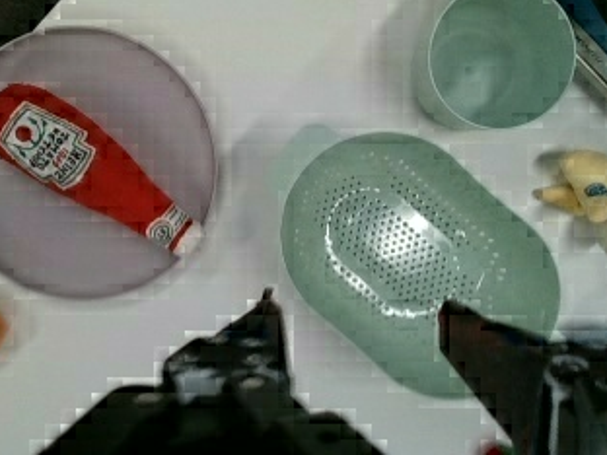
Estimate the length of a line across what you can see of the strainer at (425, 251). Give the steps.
True size ~ 18.0 cm
Endpoints: (349, 337), (483, 187)
Size in the image = sqrt((483 - 349)**2 + (337 - 187)**2) = 201 px
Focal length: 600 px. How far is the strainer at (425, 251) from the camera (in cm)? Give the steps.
Depth = focal length * true size / size in the image = 600 * 18.0 / 201 = 53.7 cm
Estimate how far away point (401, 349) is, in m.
0.54
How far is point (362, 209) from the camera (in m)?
0.56
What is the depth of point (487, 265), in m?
0.55
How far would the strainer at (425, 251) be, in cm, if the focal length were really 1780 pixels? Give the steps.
Depth = focal length * true size / size in the image = 1780 * 18.0 / 201 = 159.4 cm
